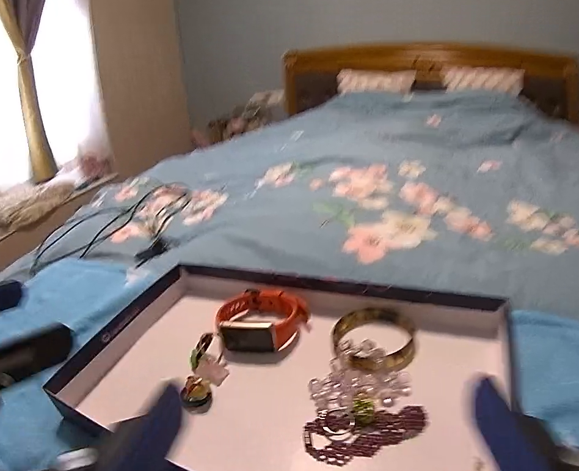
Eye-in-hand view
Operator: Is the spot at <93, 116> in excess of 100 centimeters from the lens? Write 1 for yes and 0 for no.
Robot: 1
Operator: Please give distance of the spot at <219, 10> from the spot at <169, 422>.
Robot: around 291 centimeters
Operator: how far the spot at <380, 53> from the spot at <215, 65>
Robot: around 126 centimeters
